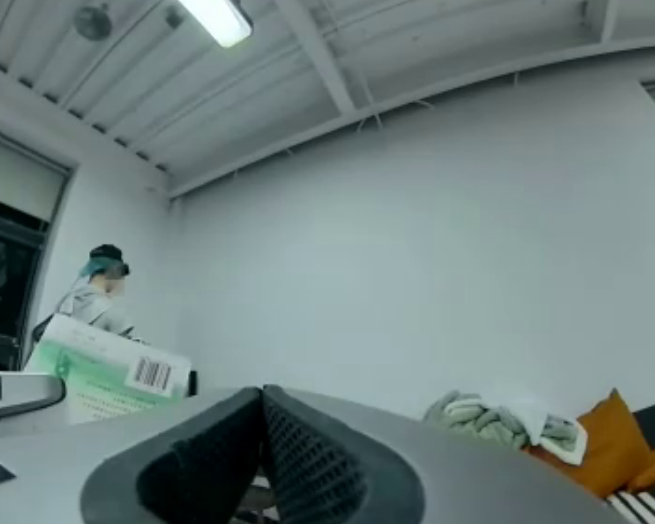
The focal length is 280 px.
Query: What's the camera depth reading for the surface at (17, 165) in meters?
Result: Looking through the camera, the surface at (17, 165) is about 1.3 m away.
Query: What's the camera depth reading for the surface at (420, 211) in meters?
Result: Looking through the camera, the surface at (420, 211) is about 1.7 m away.
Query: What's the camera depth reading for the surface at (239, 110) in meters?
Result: Looking through the camera, the surface at (239, 110) is about 2.0 m away.
